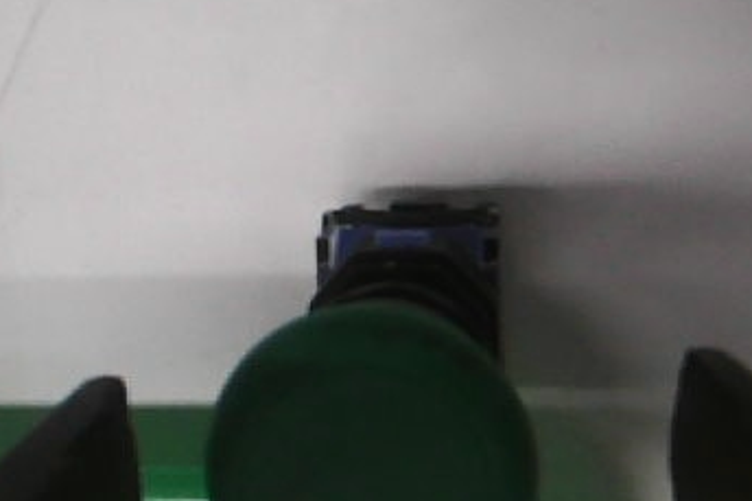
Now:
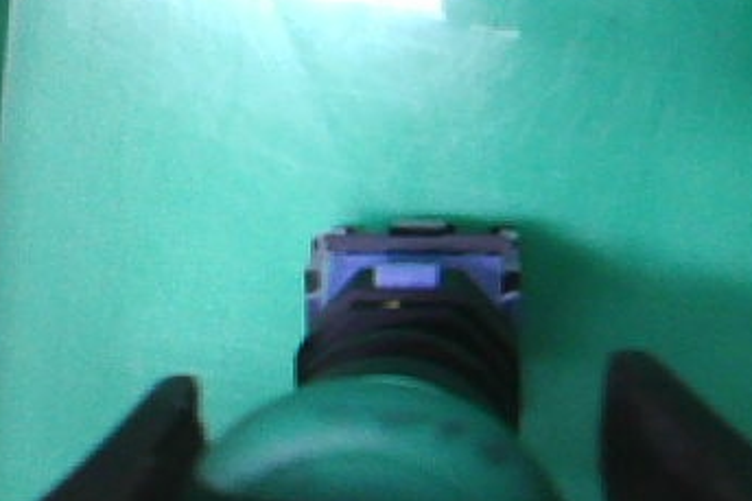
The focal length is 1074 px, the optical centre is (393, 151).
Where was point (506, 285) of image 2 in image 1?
moved
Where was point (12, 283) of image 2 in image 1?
out of view
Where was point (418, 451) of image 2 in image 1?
moved
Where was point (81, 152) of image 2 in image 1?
out of view
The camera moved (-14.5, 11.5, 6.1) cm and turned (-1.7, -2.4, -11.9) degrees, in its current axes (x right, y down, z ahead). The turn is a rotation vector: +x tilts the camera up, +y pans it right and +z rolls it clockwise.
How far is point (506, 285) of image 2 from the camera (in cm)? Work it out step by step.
Same point in image 1: it moved, so can't triangulate
Estimated depth ≈ 15.2 cm
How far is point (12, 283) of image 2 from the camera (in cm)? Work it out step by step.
Same point in image 1: out of view, so can't triangulate
Estimated depth ≈ 18.8 cm
